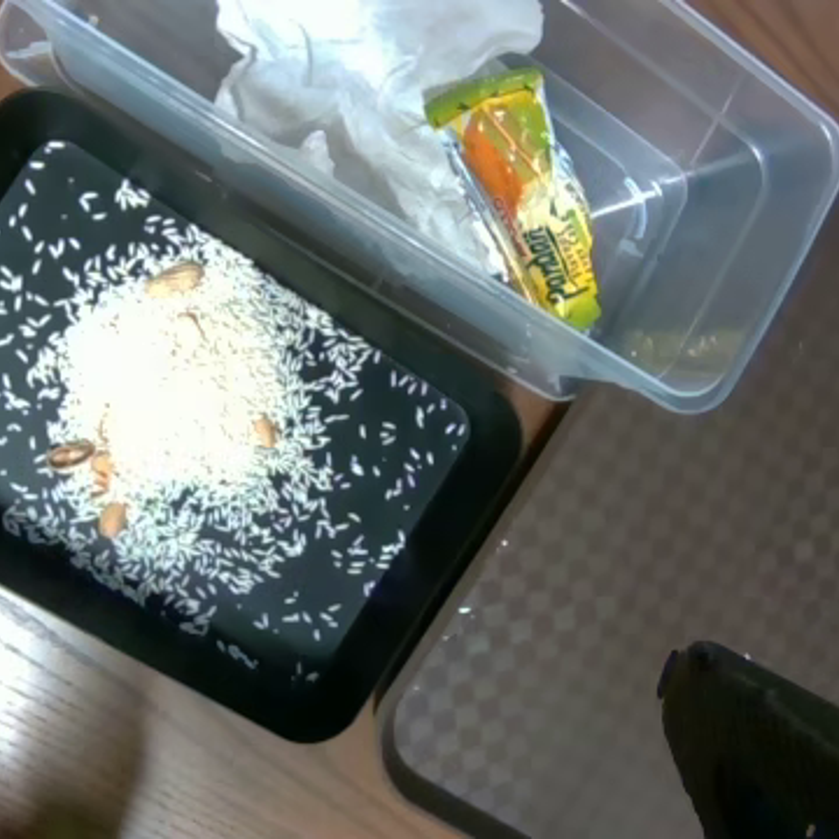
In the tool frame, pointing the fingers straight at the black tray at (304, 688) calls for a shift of 0.4 centimetres left and 21.3 centimetres down.
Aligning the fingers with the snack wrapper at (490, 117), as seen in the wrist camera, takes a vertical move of 4.6 centimetres up.
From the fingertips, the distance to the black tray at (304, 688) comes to 29.8 centimetres.
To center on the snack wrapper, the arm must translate right.
